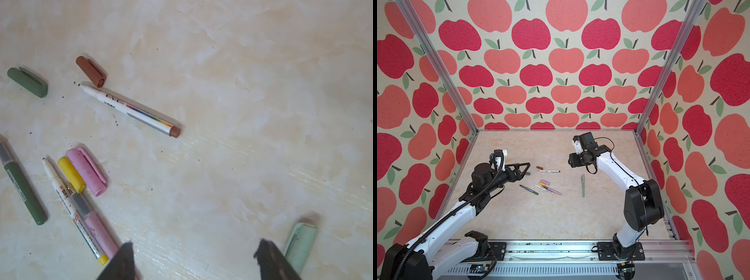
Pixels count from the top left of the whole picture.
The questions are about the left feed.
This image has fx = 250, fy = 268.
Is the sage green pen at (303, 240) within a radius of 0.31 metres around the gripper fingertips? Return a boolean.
true
